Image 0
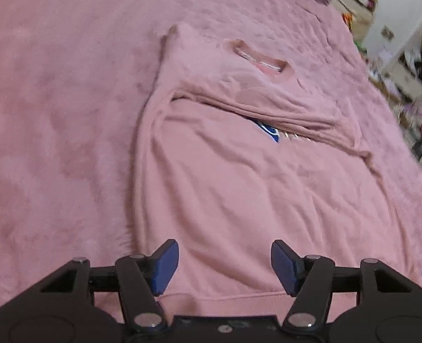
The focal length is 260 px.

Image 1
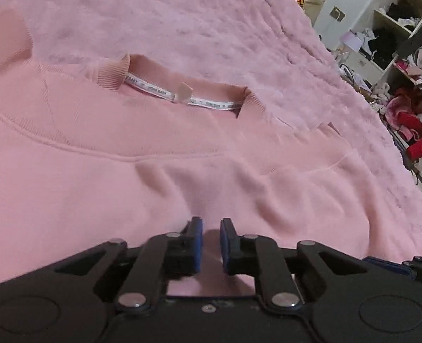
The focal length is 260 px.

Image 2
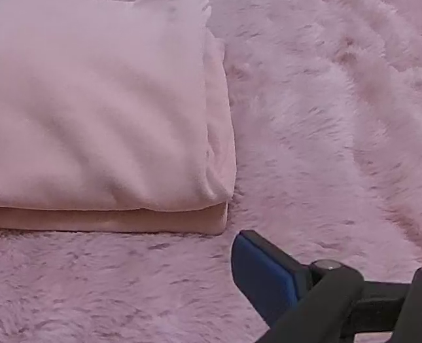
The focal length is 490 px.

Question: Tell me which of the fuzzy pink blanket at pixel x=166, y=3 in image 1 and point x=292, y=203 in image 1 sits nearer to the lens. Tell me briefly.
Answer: I'd say point x=292, y=203 in image 1.

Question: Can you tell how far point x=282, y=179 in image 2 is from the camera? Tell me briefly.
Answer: Roughly 13.9 inches.

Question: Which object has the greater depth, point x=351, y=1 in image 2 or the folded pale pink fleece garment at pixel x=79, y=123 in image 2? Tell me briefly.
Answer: Point x=351, y=1 in image 2, I'd say.

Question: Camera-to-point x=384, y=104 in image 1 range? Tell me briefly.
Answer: Estimated at 67.0 inches.

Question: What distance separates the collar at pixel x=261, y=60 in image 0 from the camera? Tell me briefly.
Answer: 22.7 inches, roughly.

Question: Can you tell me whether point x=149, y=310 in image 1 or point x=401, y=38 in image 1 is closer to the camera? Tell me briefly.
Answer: Point x=149, y=310 in image 1 is nearer.

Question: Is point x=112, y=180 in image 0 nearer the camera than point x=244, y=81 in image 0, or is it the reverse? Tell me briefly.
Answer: That's point x=112, y=180 in image 0.

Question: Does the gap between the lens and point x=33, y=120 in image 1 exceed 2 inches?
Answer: yes

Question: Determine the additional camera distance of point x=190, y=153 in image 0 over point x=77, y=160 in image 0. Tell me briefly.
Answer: The gap is 2.8 inches.

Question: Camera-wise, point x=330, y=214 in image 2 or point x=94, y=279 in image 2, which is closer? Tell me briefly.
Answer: Pretty sure it's point x=94, y=279 in image 2.

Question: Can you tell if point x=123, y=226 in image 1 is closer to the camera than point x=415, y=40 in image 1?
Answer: yes

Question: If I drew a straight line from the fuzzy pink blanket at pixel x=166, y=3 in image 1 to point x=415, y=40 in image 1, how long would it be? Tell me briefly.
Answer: Best guess: 81.5 inches.

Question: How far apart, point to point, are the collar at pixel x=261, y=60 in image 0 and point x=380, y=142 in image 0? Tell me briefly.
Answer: Roughly 14.7 inches.

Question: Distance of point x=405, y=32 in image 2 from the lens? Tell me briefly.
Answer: It's 21.0 inches away.

